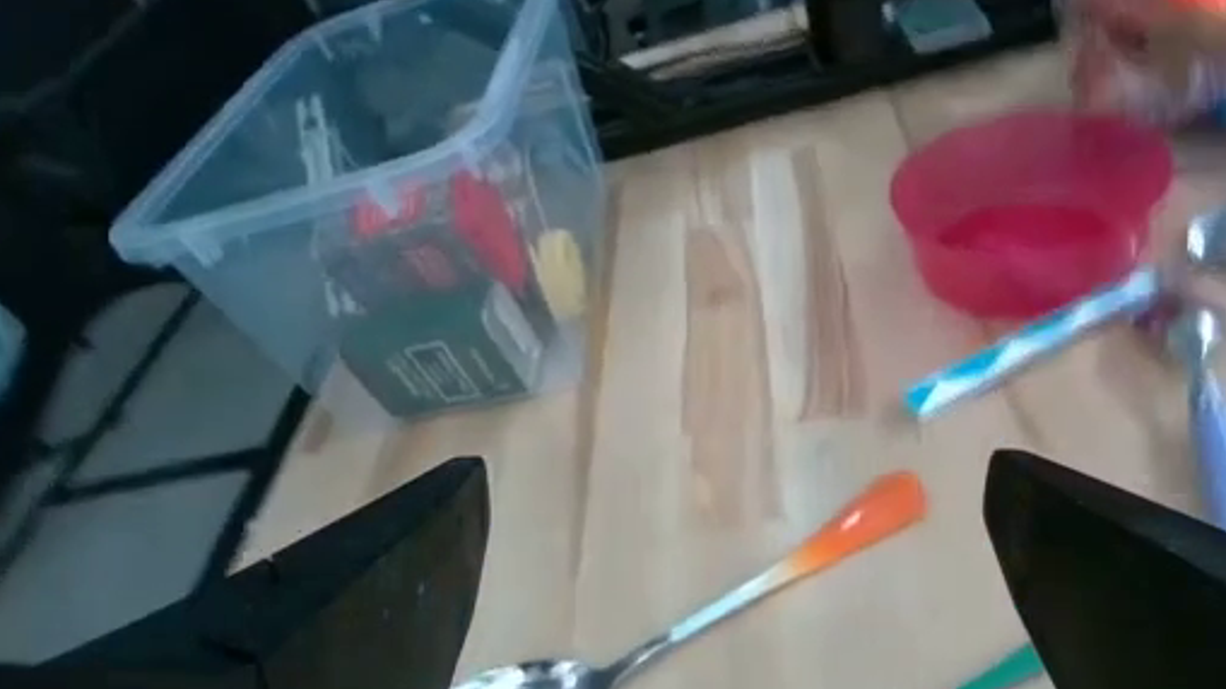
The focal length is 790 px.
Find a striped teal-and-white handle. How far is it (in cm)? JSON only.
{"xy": [979, 372], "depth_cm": 32.4}
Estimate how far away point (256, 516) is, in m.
0.408
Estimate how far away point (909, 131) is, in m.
0.490
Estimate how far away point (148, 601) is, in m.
1.615
